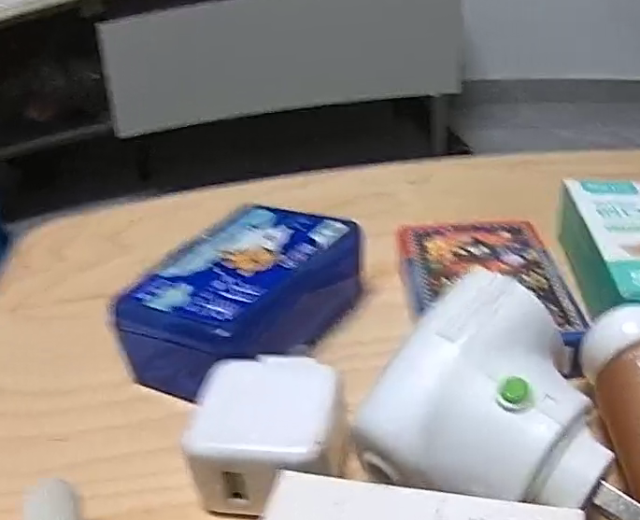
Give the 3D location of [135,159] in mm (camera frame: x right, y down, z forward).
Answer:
(-417, -239, 1541)

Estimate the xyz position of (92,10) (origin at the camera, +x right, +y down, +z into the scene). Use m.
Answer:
(-0.418, -0.470, 1.181)

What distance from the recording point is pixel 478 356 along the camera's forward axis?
0.17 m

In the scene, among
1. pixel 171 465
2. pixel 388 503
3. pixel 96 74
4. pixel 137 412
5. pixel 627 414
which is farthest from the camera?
pixel 96 74

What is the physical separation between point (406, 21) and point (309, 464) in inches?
43.11

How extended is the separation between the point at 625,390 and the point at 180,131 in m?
1.60

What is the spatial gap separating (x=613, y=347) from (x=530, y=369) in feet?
0.16

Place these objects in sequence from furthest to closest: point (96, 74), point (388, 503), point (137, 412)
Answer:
point (96, 74) → point (137, 412) → point (388, 503)

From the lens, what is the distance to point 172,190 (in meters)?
1.41

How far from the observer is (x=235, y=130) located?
5.414 ft

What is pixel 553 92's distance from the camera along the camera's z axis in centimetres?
173.3

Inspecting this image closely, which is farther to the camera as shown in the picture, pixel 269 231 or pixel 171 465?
pixel 269 231

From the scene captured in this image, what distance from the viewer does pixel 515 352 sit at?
17.4cm

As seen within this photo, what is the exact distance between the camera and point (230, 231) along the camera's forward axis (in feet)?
0.93

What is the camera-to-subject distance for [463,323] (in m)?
0.18

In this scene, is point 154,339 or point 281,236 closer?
point 154,339

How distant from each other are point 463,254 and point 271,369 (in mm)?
105

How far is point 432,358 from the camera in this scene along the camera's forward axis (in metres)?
0.17

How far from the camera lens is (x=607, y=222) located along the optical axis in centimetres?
26.8

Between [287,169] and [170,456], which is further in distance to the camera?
[287,169]

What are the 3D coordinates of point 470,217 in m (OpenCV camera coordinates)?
(0.075, -0.022, 0.348)

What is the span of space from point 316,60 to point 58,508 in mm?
1081

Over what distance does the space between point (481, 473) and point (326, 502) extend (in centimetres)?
3.8
